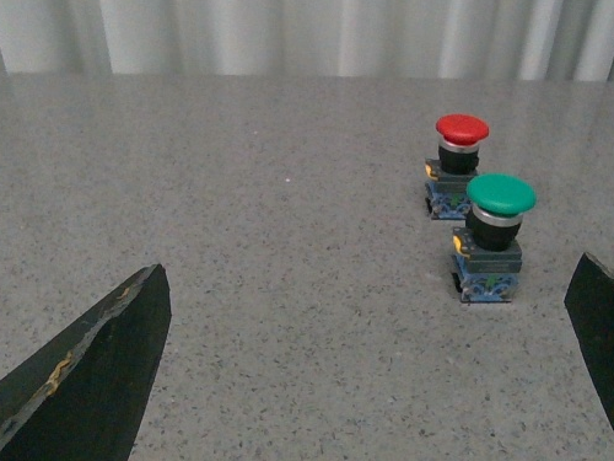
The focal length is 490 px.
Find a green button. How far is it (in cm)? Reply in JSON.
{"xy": [504, 196], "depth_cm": 27.5}
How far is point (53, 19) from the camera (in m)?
0.661
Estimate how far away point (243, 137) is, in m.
0.506
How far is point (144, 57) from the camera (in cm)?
67.7
